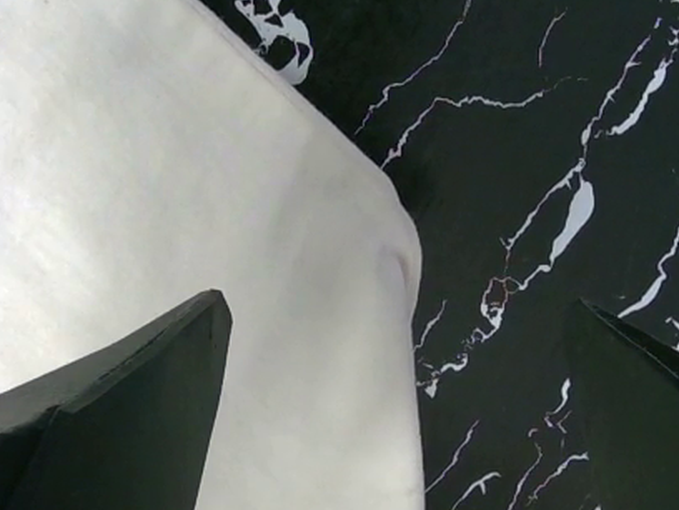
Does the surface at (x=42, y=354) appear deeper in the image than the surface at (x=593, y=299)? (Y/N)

N.

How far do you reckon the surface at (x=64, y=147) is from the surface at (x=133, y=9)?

0.037 m.

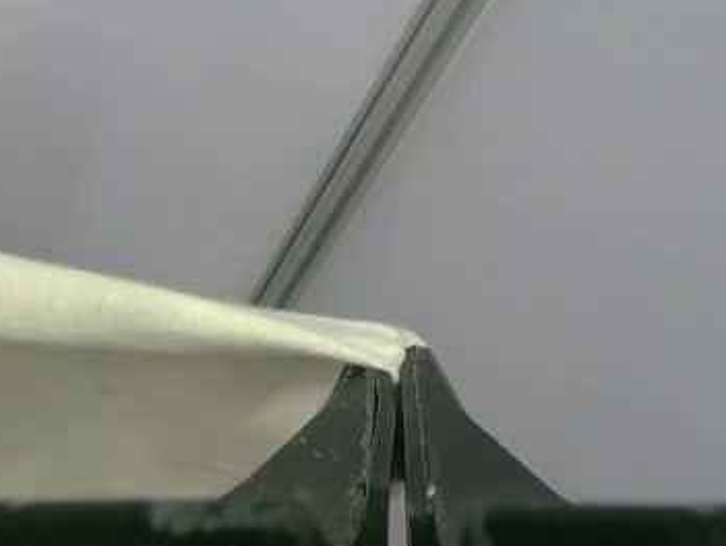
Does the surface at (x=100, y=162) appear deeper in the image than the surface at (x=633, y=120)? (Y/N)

Y.

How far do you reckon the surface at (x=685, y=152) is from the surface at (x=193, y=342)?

0.375 m.

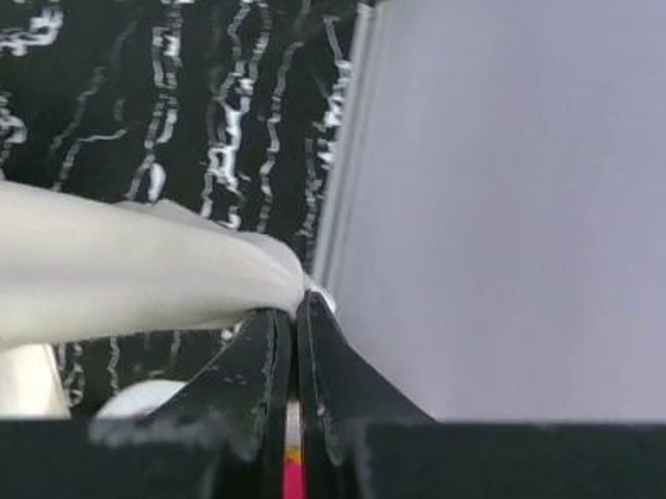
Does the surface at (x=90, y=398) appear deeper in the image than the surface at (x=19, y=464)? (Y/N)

Y.

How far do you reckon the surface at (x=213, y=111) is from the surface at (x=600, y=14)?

0.286 m.

